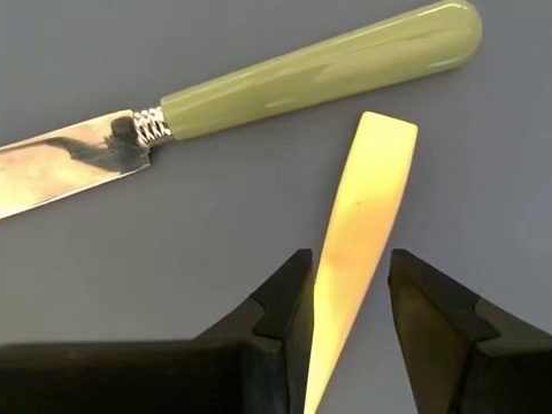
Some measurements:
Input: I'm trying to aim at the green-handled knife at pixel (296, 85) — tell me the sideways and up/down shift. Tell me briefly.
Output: Approximately 0.017 m to the left and 0.050 m up.
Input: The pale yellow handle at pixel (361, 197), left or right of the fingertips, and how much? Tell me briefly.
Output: That's 0.003 m to the right.
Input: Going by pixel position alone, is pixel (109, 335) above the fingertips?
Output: No.
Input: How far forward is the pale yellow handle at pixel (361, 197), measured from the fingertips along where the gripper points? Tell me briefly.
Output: Looks like 0.014 m.
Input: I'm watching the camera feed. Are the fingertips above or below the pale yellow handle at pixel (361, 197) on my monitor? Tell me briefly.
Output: The fingertips appear below the pale yellow handle at pixel (361, 197) in the picture.
